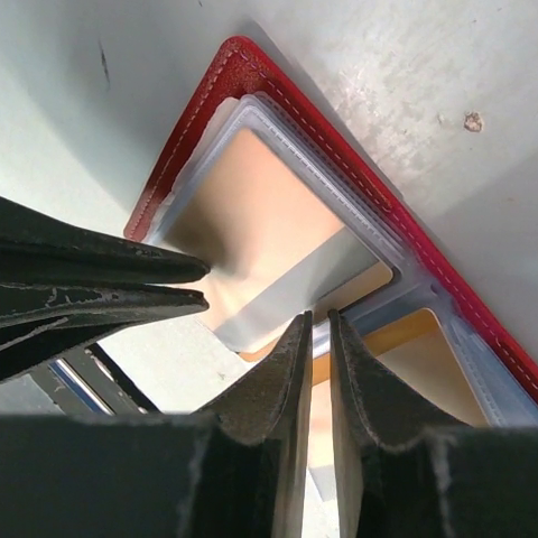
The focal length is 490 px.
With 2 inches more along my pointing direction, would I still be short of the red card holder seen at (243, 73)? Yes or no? no
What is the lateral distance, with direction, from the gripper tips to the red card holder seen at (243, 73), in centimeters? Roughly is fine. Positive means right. -2
